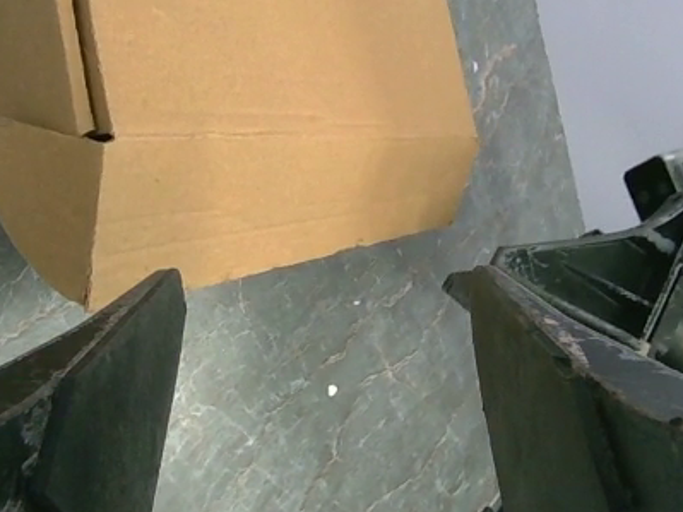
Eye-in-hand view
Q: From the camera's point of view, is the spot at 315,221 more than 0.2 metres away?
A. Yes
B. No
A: A
